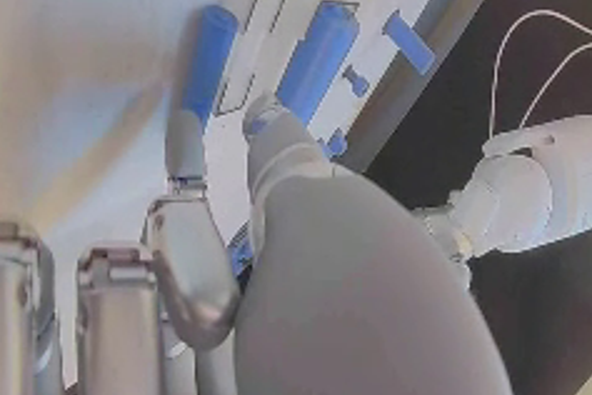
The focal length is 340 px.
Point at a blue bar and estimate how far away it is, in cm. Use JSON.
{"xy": [318, 56], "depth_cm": 14.9}
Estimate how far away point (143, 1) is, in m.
0.098
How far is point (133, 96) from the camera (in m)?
0.123
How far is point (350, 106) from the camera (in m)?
0.323
